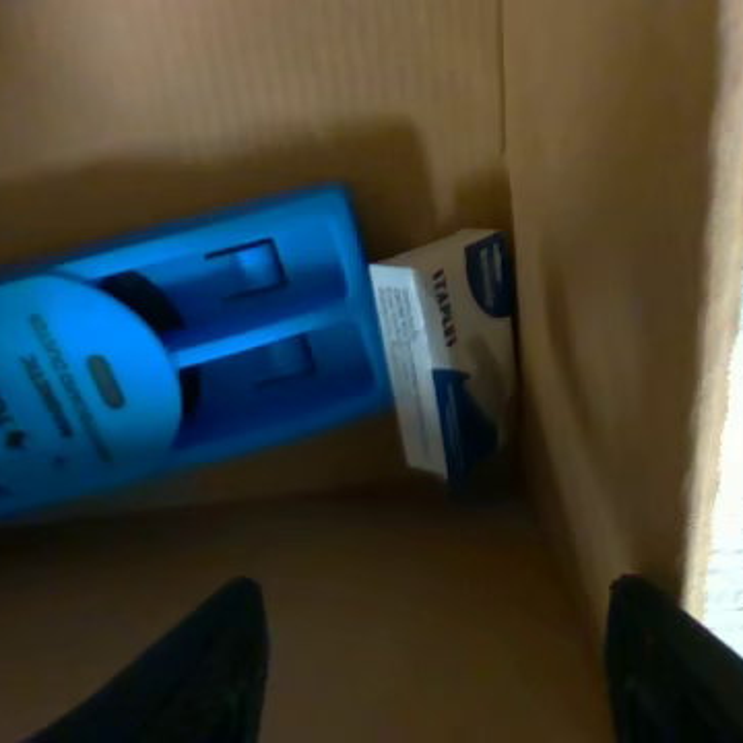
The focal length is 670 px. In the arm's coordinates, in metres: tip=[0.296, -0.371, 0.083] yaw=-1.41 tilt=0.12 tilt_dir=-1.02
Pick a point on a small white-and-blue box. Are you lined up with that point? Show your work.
Small white-and-blue box: at (448, 353)
Where the gripper would land: (408, 406)
Gap right in the picture ≈ 0.009 m
Gap up in the picture ≈ 0.014 m
Picture right, in the arm's axes = (cos(yaw), sin(yaw)) = (cos(-1.41), sin(-1.41)) = (0.160, -0.987)
Picture up, in the arm's axes = (-sin(yaw), cos(yaw)) = (0.987, 0.160)
Move = gap right × picture right + gap up × picture up = 0.009 × (0.160, -0.987) + 0.014 × (0.987, 0.160) = (0.015, -0.007) m
New position = tip + move = (0.296, -0.371) + (0.015, -0.007) = (0.311, -0.378) m
Length of the move = √(0.015² + (-0.007)²) = 0.017 m
Lined up (within 0.02 m)? 0.017 < 0.02, so yes
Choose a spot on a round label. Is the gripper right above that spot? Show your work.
Round label: at (73, 372)
Where the gripper would land: (408, 406)
Gap right in the picture ≈ -0.071 m
Gap up in the picture ≈ 0.013 m
Picture right, in the arm's axes = (cos(yaw), sin(yaw)) = (cos(-1.41), sin(-1.41)) = (0.160, -0.987)
Picture up, in the arm's axes = (-sin(yaw), cos(yaw)) = (0.987, 0.160)
Move = gap right × picture right + gap up × picture up = -0.071 × (0.160, -0.987) + 0.013 × (0.987, 0.160) = (0.001, 0.072) m
New position = tip + move = (0.296, -0.371) + (0.001, 0.072) = (0.297, -0.299) m
Length of the move = √(0.001² + 0.072²) = 0.072 m
Lined up (within 0.02 m)? 0.072 ≥ 0.02, so no
